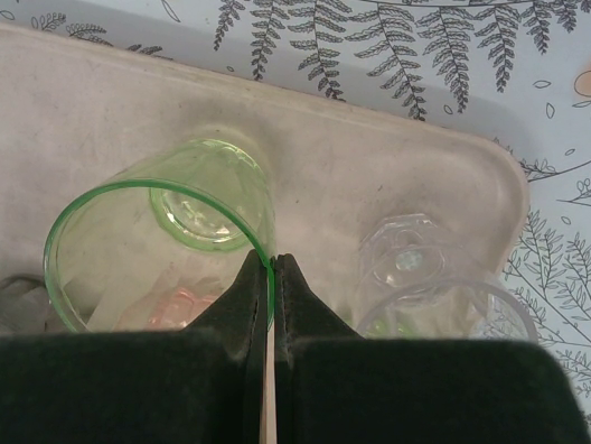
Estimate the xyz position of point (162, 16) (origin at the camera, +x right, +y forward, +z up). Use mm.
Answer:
(-57, 182, 88)

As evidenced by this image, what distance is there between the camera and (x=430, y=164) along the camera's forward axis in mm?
201

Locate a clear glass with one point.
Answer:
(412,262)

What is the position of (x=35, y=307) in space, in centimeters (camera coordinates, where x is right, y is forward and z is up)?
(-13.4, 22.2, -4.4)

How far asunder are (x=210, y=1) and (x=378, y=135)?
92 millimetres

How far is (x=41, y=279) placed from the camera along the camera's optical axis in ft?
0.78

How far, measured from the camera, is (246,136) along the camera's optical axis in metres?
0.20

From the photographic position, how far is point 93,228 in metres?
0.15

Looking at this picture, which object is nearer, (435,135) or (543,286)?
(435,135)

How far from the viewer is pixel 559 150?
0.20 metres

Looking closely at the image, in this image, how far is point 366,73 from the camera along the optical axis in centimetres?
18.8

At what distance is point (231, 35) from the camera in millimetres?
184

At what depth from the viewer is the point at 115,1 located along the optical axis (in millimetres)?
180

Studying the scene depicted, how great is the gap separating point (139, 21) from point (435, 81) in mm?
130

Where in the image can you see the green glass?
(160,241)

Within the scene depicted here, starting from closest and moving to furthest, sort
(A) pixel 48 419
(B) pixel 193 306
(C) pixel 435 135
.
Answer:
1. (A) pixel 48 419
2. (B) pixel 193 306
3. (C) pixel 435 135

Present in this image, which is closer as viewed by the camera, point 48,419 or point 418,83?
point 48,419

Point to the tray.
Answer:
(55,105)

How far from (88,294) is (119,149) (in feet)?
0.27

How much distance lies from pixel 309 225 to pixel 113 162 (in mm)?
100
